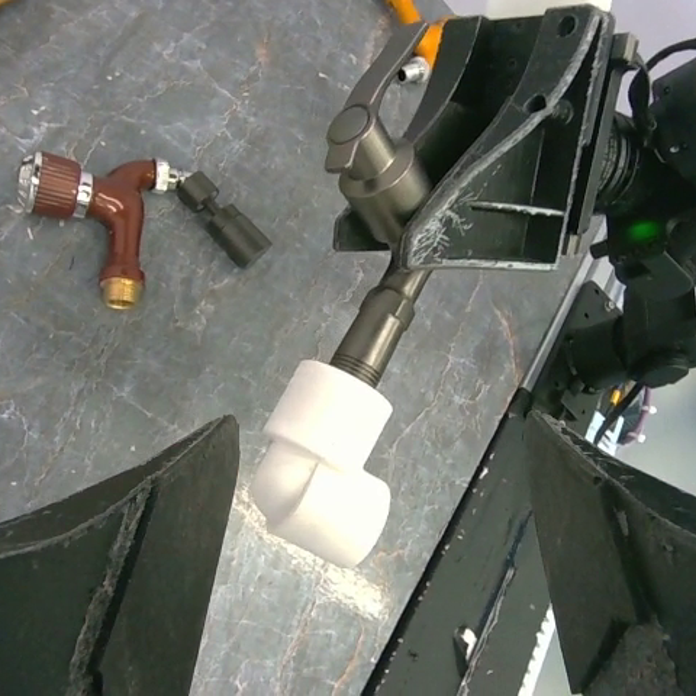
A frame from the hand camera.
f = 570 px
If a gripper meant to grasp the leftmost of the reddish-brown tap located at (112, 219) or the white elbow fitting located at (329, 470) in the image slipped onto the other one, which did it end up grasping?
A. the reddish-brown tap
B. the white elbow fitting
B
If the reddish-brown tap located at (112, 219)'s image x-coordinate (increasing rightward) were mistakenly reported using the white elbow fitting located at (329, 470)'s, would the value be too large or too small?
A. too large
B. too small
A
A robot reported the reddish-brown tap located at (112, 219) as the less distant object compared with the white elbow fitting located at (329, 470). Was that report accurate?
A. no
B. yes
A
